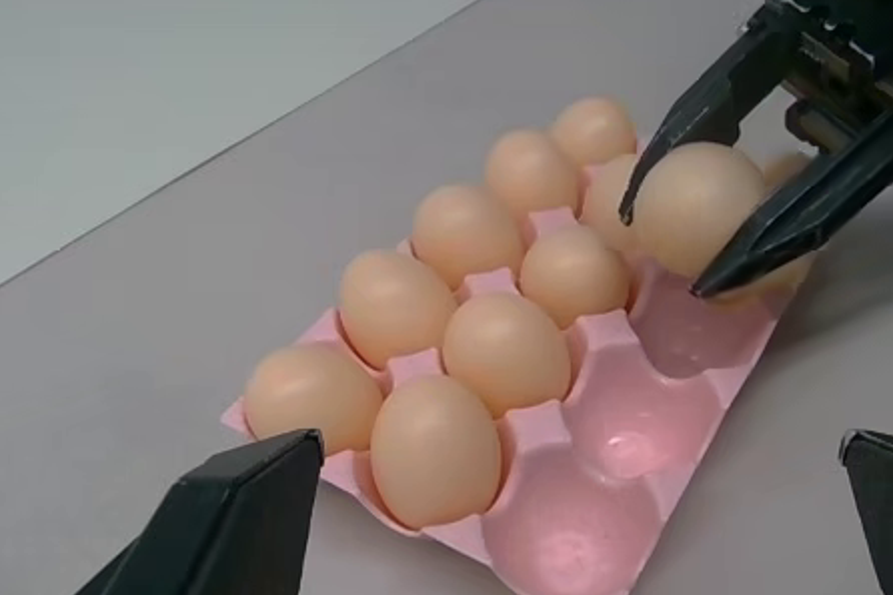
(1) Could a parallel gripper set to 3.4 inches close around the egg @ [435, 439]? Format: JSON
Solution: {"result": true}
